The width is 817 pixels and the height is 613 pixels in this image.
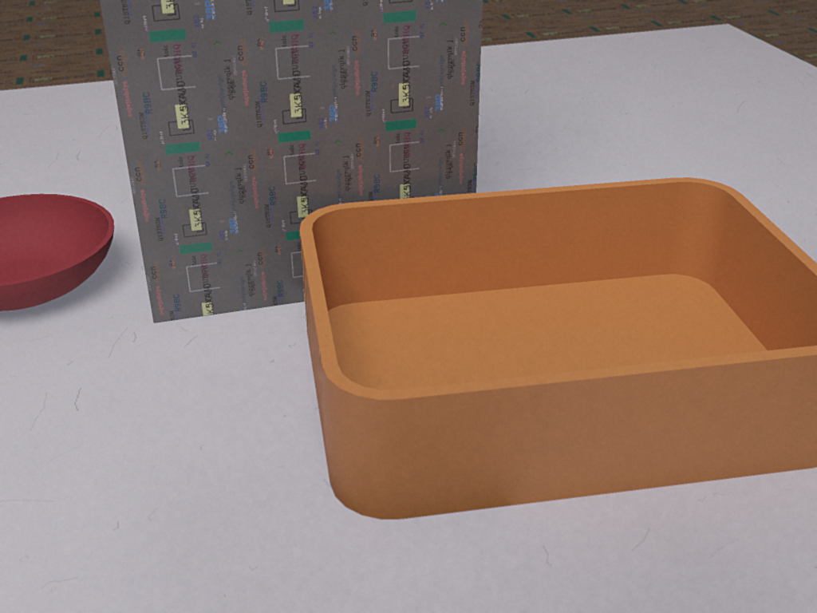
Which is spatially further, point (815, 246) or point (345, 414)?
point (815, 246)

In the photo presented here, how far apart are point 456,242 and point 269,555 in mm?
201

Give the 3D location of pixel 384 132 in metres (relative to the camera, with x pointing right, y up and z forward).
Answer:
(-0.012, 0.085, 0.481)

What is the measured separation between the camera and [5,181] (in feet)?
2.14

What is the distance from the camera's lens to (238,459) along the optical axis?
16.16 inches

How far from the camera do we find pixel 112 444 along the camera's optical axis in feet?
1.37

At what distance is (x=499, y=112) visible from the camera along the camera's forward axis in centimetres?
75.6

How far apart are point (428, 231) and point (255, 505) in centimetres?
17.4

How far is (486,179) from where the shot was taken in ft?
2.13

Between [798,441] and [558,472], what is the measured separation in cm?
9.9

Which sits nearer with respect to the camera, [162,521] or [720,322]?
[162,521]

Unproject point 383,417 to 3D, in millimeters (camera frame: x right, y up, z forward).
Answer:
(-9, -40, 354)

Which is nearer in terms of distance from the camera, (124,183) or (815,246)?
(815,246)

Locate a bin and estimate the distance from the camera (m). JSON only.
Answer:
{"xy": [554, 315], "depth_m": 0.499}

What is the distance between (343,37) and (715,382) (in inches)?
8.85

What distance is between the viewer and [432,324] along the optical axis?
49.3 cm

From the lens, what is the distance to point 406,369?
1.507 ft

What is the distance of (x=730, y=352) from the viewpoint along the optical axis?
1.543ft
